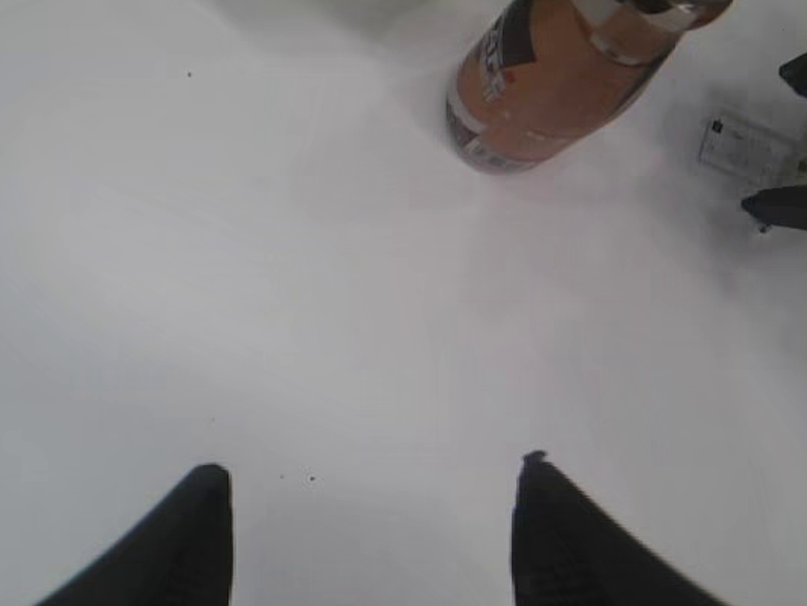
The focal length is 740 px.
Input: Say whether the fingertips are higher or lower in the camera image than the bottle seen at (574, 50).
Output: The fingertips are lower in the camera image.
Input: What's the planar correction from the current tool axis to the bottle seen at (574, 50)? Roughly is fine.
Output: Go 6 centimeters to the right and 7 centimeters up.
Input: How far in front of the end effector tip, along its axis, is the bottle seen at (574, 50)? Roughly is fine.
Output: I'd say 15 centimeters.
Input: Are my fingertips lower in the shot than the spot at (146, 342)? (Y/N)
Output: Y.
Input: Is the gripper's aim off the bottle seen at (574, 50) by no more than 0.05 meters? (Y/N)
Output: N
